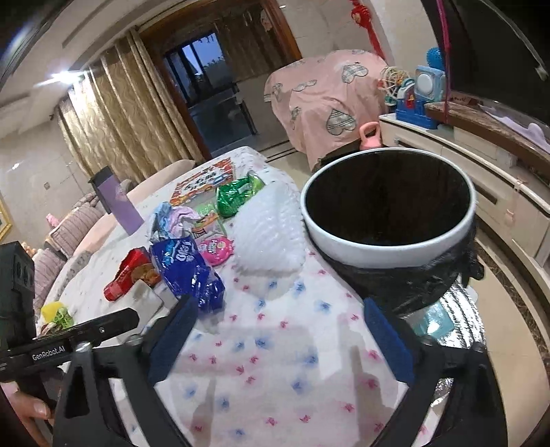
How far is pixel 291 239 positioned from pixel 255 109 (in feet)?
11.794

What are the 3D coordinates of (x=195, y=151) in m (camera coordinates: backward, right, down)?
(-2.055, -0.921, -0.929)

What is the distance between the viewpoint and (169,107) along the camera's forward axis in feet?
5.505

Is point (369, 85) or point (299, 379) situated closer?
point (299, 379)

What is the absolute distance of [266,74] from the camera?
269.4 centimetres

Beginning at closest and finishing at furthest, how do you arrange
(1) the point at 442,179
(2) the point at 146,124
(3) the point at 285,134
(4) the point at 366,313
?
(4) the point at 366,313
(1) the point at 442,179
(2) the point at 146,124
(3) the point at 285,134

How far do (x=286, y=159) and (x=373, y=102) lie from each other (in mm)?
963

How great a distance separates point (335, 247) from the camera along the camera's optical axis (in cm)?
17.3

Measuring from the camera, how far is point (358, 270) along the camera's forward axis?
166mm

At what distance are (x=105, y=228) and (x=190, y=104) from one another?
2.676 metres

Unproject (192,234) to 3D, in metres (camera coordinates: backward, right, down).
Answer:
(-0.263, -0.115, -0.002)

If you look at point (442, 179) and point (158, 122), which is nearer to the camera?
point (442, 179)

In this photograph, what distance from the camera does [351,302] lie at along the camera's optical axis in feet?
0.508

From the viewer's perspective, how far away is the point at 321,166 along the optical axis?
1456 millimetres

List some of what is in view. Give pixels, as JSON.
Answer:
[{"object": "cream cabinet", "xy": [481, 178]}]

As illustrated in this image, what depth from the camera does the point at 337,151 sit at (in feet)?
4.577

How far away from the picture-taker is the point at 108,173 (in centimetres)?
38.3

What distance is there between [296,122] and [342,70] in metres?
0.539
